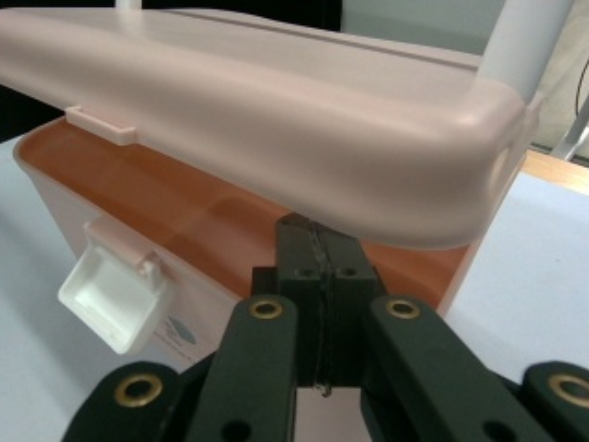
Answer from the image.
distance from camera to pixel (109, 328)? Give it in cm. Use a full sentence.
In camera coordinates, pixel (109, 328) has a depth of 14.7 cm.

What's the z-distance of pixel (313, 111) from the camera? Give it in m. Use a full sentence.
In camera coordinates, pixel (313, 111) has a depth of 0.076 m.

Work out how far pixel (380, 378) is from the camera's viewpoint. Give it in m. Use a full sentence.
In camera coordinates, pixel (380, 378) has a depth of 0.071 m.

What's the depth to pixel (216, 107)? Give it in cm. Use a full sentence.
The range from the camera to pixel (216, 107) is 8.7 cm.

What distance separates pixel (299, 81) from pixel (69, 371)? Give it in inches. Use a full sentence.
Pixel (69, 371) lies at a distance from pixel (299, 81) of about 9.6 in.

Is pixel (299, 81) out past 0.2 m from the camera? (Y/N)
N

